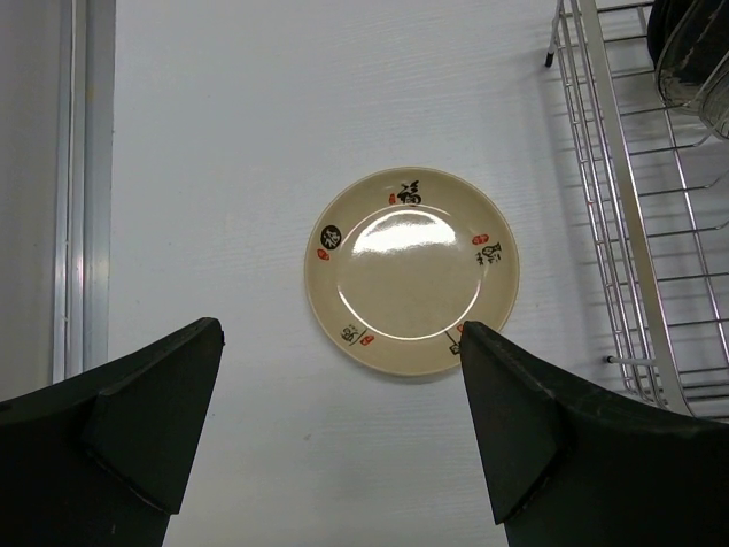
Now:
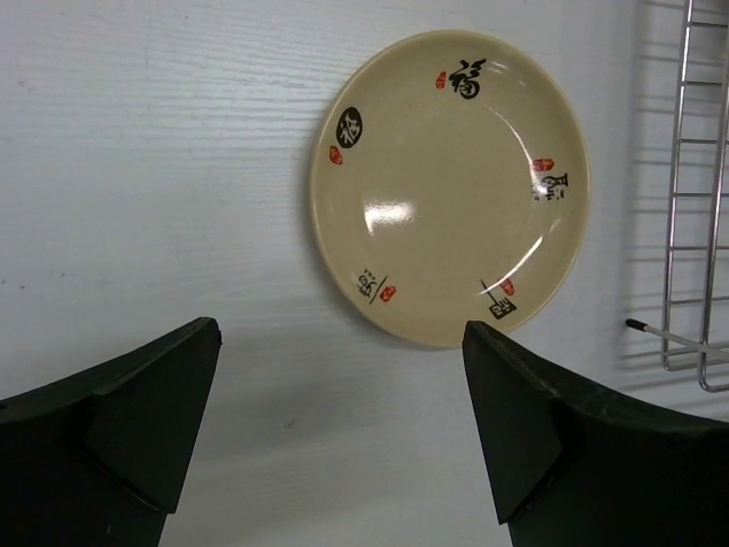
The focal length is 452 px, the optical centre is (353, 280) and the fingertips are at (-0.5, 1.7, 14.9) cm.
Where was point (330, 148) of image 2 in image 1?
[317, 250]
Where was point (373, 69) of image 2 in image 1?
[341, 200]
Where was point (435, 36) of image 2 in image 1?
[379, 174]
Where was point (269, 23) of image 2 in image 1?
[284, 190]
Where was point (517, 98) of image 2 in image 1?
[450, 199]
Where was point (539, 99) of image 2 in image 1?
[464, 196]
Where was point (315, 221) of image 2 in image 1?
[309, 298]
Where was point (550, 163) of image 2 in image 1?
[486, 237]
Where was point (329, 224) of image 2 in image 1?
[320, 299]
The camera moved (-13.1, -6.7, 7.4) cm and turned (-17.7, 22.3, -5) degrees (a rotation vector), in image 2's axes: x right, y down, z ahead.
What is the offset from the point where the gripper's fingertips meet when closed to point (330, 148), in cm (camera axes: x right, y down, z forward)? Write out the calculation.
Match in image 1: (317, 250)
Lens distortion: small
Corrected for the turn = (317, 250) rotated by (17.7, -22.3, 5) degrees = (122, 74)
Disparity in x = 122 - 330 = -208 px
Pixels from centre = 122 - 353 = -231 px
Depth = (focal length · move right - pixels from centre · move ahead) / disparity = (452 · (-13.1) - (-231) · 7.4) / (-208) = (-5921.2 - (-1709.4)) / (-208) = -4211.8 / (-208) = 20.2 cm
Right of the camera = (x - centre x) · depth / focal length = (330 - 353) · 20.2 / 452 = -1.0 cm
Down from the camera = (y - centre y) · depth / focal length = (148 - 280) · 20.2 / 452 = -5.9 cm
Offset = (right, down, depth) - fingertips = (-1.0, -5.9, 20.2) - (-0.5, 1.7, 14.9) = (-0.5, -7.6, 5.3) cm
Would the fingertips close on that exact spot? no
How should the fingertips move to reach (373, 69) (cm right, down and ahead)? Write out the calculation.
Match in image 1: (341, 200)
Lens distortion: small
Corrected for the turn = (341, 200) rotated by (17.7, -22.3, 5) degrees = (155, 15)
Disparity in x = 155 - 373 = -218 px
Pixels from centre = 155 - 353 = -198 px
Depth = (focal length · move right - pixels from centre · move ahead) / disparity = (452 · (-13.1) - (-198) · 7.4) / (-218) = (-5921.2 - (-1465.2)) / (-218) = -4456 / (-218) = 20.4 cm
Right of the camera = (x - centre x) · depth / focal length = (373 - 353) · 20.4 / 452 = 0.9 cm
Down from the camera = (y - centre y) · depth / focal length = (69 - 280) · 20.4 / 452 = -9.5 cm
Offset = (right, down, depth) - fingertips = (0.9, -9.5, 20.4) - (-0.5, 1.7, 14.9) = (1.4, -11.2, 5.5) cm
Would the fingertips close on that exact spot? no
